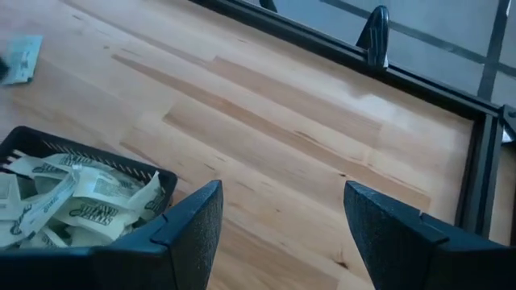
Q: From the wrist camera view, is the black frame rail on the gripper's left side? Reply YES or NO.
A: NO
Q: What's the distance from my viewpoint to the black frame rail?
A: approx. 0.304 m
